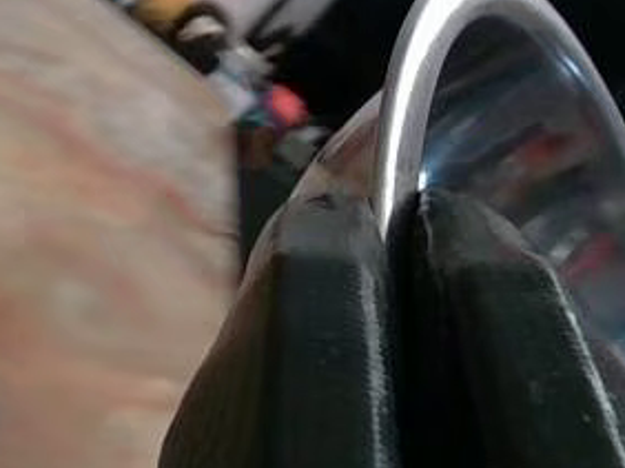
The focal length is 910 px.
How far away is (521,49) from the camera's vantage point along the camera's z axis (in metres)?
0.178

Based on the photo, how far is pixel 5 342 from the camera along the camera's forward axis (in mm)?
368

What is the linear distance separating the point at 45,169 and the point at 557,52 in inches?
15.71

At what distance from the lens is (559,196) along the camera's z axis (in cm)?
20.7

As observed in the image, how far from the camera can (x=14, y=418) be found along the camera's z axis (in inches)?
13.20

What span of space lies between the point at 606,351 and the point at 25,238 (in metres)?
0.412

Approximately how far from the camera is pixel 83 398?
379mm

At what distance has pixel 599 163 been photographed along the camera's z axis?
0.676 feet

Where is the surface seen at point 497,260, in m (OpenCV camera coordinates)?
(0.016, 0.002, 0.077)

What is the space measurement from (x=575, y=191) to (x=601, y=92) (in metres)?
0.024

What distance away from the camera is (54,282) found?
435 mm

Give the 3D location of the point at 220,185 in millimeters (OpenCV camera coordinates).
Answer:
(-78, -42, 757)

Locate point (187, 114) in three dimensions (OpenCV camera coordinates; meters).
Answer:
(-0.121, -0.116, 0.860)

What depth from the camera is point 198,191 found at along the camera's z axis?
70.0cm

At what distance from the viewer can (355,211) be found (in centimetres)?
8.6
